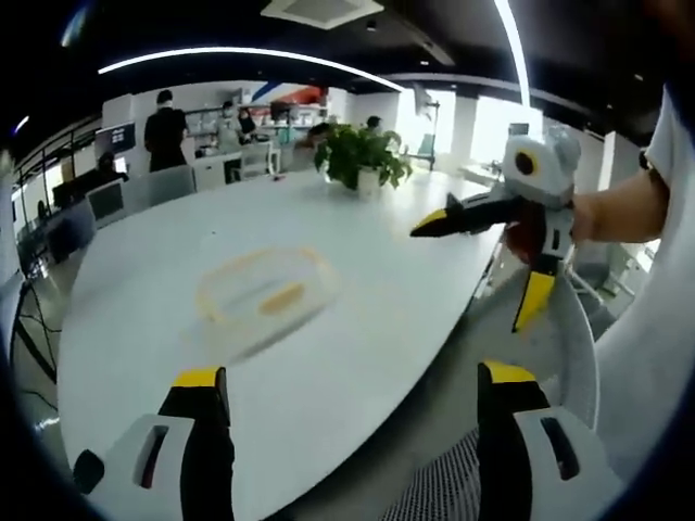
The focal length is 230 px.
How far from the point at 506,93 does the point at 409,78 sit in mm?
2409

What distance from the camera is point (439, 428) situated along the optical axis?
18.9 cm

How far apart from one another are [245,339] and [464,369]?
29.6cm

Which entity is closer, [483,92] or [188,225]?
[188,225]

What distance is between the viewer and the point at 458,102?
13.568ft

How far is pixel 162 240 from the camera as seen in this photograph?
49.2 centimetres

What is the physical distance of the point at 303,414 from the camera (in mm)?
204

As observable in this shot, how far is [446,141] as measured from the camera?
15.509ft

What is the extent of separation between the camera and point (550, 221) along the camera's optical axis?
150mm

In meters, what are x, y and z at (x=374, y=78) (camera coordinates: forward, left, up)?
(4.333, -0.504, 4.464)

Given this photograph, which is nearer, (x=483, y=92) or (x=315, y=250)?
(x=315, y=250)

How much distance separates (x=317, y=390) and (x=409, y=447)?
12.3 centimetres

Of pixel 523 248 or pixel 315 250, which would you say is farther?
pixel 315 250

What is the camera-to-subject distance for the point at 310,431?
0.19 metres

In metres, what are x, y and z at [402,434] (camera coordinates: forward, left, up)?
(0.191, -0.052, -0.185)

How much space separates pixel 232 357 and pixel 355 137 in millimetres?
817

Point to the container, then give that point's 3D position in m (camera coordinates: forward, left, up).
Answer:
(263, 291), at (0.370, 0.153, -0.052)

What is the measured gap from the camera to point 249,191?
90.3 centimetres

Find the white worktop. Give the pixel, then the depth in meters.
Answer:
(358,293), 0.388 meters
